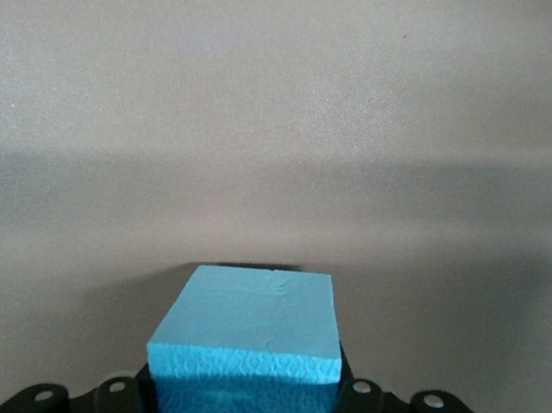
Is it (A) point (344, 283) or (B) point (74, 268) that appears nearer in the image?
(B) point (74, 268)

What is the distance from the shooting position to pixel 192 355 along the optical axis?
0.11m

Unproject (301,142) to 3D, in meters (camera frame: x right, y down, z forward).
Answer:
(0.012, -0.030, 0.178)

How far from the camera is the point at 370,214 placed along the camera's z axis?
18.8 cm

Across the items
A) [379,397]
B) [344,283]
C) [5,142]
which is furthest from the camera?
[344,283]

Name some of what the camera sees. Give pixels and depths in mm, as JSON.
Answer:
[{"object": "light blue block", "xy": [250, 338], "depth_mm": 116}]

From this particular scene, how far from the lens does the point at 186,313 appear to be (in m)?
0.13

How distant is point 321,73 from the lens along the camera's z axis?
0.17 metres

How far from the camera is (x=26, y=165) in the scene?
16.2 centimetres

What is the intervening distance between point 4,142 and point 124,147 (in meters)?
0.05

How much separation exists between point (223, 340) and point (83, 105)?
11.6 cm

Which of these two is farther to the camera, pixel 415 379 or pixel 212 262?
pixel 415 379

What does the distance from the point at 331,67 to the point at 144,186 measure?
0.328ft

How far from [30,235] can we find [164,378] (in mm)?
98

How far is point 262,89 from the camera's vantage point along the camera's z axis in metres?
0.17

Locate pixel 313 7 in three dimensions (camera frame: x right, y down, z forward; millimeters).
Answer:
(16, -88, 170)

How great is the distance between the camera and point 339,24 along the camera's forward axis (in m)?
0.17

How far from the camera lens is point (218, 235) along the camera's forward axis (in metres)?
0.18
